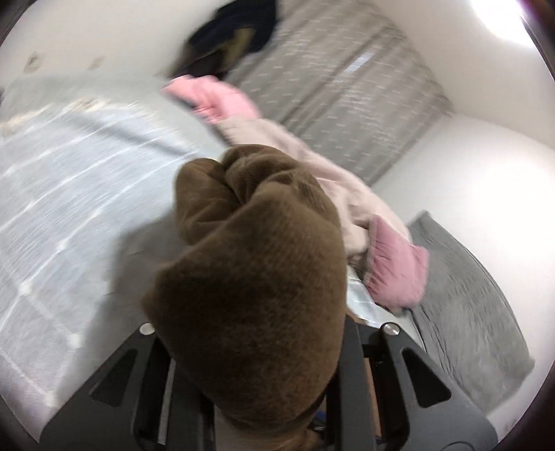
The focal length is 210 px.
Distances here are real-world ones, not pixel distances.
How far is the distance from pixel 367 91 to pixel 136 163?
2285mm

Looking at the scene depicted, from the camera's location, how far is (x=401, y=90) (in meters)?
1.711

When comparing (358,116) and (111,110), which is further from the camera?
(358,116)

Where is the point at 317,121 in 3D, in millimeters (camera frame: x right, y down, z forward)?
(472, -986, 1930)

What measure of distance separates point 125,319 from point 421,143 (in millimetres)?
2983

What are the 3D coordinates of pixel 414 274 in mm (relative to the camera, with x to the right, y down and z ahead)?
(742, 277, 880)

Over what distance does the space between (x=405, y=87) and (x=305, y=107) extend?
125.4 centimetres

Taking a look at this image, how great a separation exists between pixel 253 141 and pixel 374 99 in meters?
1.850

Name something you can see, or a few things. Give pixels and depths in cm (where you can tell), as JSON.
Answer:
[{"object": "grey pillow", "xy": [468, 305]}, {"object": "pink pillow", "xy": [398, 271], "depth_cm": 79.7}, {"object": "grey curtain", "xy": [330, 80], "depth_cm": 172.0}, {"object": "brown cloth", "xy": [256, 277], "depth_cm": 5.1}]

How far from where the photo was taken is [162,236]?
245 mm

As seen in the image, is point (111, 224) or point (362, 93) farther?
point (362, 93)

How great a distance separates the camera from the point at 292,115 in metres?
1.902

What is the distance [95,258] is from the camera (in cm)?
15.5

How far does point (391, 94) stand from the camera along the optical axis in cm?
174.7

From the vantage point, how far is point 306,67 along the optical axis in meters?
1.667

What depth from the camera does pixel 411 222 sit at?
1.617m

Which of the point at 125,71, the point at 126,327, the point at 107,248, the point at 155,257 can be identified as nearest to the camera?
the point at 126,327

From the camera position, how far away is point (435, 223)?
138.4 cm
